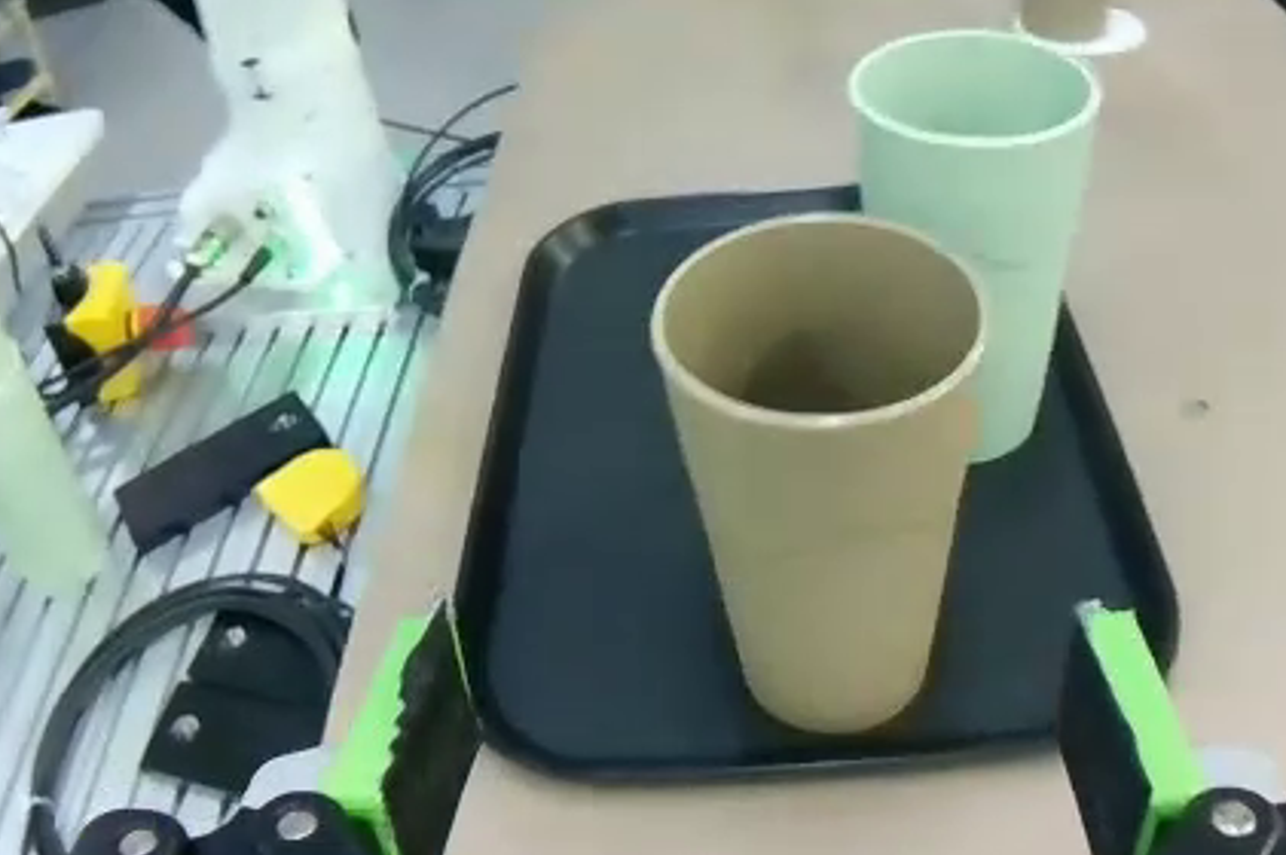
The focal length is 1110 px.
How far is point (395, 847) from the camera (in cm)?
9.9
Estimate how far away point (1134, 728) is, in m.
0.105
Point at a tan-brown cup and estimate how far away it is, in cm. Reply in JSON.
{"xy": [820, 453], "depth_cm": 25.2}
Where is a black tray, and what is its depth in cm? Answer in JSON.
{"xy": [563, 487], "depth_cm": 45.2}
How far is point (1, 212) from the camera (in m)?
0.871
